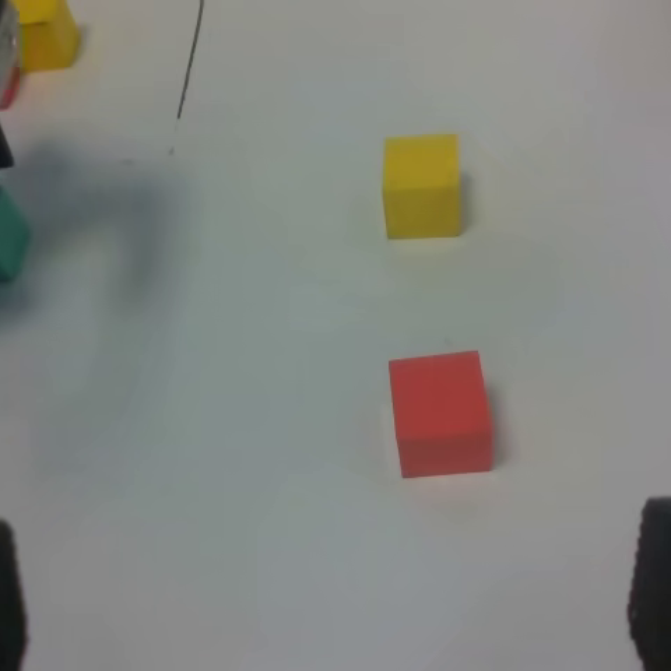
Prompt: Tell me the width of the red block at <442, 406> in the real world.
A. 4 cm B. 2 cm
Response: A

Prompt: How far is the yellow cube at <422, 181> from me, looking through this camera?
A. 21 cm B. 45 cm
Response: B

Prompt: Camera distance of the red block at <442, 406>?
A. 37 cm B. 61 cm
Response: A

